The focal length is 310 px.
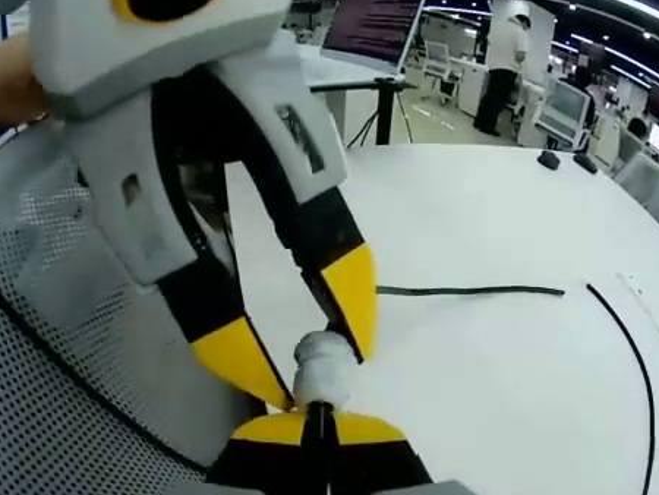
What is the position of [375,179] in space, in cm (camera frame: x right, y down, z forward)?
(7.5, -11.2, 49.5)

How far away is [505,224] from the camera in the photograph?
0.423 meters

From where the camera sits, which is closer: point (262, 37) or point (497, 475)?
point (262, 37)

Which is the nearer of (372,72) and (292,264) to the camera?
(292,264)

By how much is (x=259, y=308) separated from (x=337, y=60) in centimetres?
62.5

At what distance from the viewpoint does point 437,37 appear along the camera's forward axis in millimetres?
4693

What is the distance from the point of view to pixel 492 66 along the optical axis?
2.904 meters

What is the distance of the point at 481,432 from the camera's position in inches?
7.77

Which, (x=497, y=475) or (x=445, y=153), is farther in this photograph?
(x=445, y=153)

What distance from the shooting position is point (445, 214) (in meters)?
0.429

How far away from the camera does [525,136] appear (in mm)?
2981

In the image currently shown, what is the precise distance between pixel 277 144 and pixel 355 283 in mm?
54

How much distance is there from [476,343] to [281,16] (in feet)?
0.971

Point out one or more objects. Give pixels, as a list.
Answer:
- thin black cable (470,290)
- small white cable gland (324,359)

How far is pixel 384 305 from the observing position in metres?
0.300

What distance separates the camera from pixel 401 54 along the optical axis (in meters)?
0.474

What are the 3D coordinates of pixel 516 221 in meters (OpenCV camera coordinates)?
(0.301, -0.047, 0.434)

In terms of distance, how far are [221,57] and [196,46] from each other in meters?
0.013
